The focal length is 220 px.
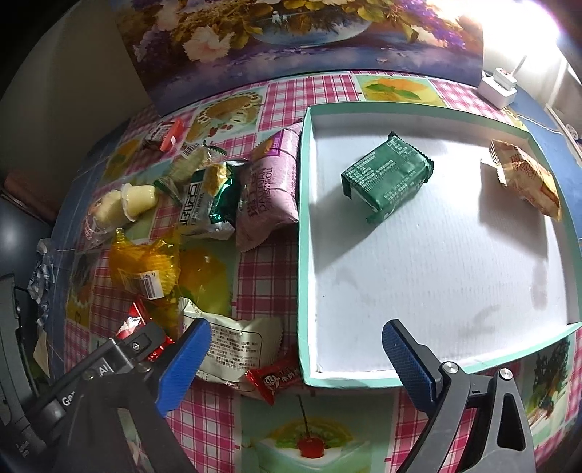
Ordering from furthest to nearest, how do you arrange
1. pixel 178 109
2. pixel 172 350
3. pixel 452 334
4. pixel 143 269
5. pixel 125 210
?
1. pixel 178 109
2. pixel 125 210
3. pixel 143 269
4. pixel 452 334
5. pixel 172 350

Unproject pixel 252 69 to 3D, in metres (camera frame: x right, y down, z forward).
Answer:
(-0.065, -0.287, 0.250)

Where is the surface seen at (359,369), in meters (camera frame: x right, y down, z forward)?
(0.044, 0.076, 0.133)

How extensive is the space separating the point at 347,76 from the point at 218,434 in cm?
43.5

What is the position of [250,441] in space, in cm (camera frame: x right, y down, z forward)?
(-3.5, 14.5, 12.9)

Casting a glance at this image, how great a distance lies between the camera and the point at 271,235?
0.179 metres

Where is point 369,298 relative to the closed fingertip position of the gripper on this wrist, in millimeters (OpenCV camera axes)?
(50, -8, 17)

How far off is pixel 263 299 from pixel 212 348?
0.053 meters

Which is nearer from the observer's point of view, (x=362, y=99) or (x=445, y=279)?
(x=445, y=279)

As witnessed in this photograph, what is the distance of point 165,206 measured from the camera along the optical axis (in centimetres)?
22.2

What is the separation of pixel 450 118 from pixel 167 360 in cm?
29.8

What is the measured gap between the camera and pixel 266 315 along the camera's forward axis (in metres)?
0.161

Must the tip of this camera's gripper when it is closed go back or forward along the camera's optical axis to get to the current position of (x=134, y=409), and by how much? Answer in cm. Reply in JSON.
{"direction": "back", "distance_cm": 8.7}

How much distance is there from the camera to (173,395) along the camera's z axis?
2.45 inches

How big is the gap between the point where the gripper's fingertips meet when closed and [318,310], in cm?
2.6

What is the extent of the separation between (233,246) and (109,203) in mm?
198

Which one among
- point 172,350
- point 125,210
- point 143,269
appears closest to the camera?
point 172,350

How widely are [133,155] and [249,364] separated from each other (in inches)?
15.44

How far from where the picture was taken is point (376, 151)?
150mm

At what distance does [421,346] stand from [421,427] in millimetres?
98

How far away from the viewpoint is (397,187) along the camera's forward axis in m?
0.139

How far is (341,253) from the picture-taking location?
159 mm

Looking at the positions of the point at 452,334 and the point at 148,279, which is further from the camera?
the point at 148,279

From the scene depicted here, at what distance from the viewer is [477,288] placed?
0.417ft

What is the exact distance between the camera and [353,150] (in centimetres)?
18.6

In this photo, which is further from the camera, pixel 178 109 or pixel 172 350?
pixel 178 109

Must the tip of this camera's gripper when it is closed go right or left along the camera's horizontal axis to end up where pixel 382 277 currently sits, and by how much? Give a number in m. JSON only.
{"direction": "right", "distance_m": 0.060}
